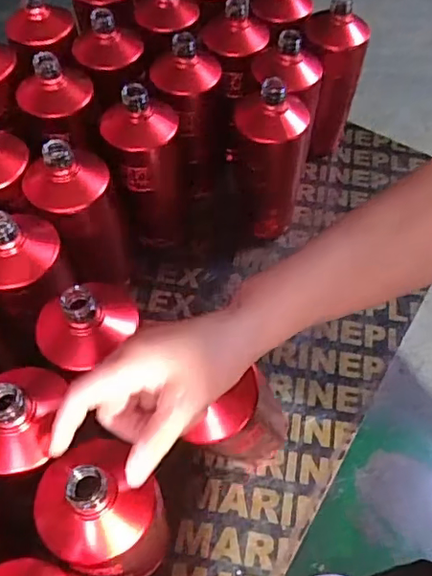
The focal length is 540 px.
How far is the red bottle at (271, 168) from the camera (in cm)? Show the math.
Edges: (271, 77), (271, 239)
Physical size ≈ 19.0 cm
Size in pixels = 239 - 77 = 162 px
Depth = focal length × physical size / size in pixels = 540 × 19.0 / 162 = 63.3 cm
